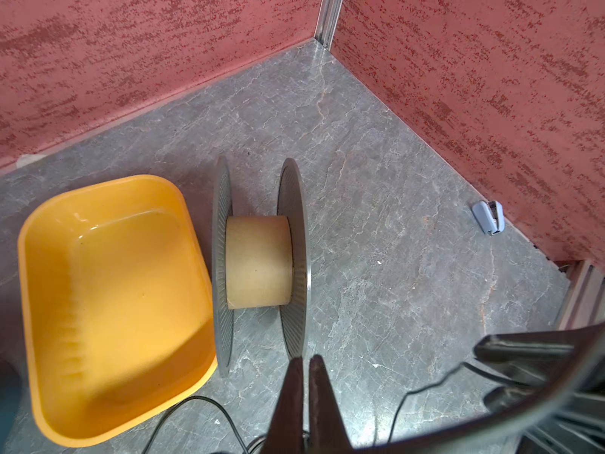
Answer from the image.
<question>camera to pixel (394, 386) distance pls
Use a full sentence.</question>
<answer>The distance from the camera to pixel (394, 386) comes out to 34.5 cm.</answer>
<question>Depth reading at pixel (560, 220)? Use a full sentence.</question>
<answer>Pixel (560, 220) appears at a camera distance of 49.0 cm.</answer>
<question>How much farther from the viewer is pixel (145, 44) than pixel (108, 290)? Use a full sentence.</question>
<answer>Pixel (145, 44) is more remote from the camera than pixel (108, 290) by 6.3 cm.</answer>
